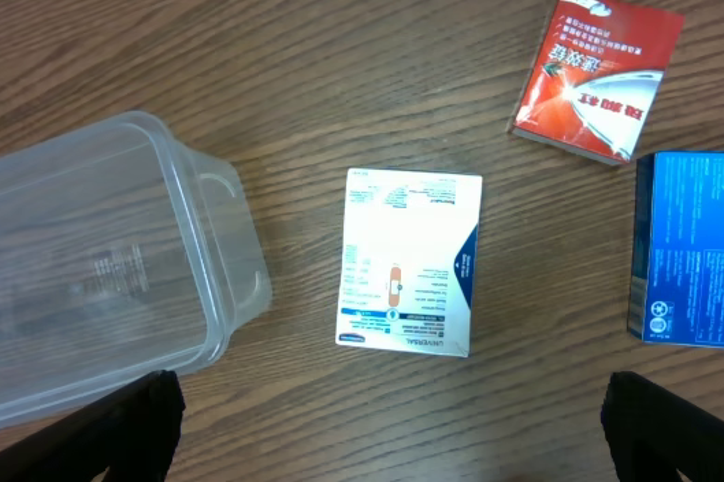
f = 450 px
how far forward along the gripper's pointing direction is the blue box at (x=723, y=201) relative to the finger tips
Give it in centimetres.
Still 16.4 cm.
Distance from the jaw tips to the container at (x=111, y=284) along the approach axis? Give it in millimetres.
211 mm forward.
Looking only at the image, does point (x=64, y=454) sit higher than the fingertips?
No.
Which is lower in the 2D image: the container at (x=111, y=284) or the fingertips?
The fingertips are lower in the 2D image.
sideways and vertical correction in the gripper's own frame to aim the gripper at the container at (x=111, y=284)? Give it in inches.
To line the gripper up with the container at (x=111, y=284) in its own frame, it should move 8.1 in left and 4.0 in down.
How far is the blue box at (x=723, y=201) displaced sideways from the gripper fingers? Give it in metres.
Roughly 0.190 m right for the blue box at (x=723, y=201).
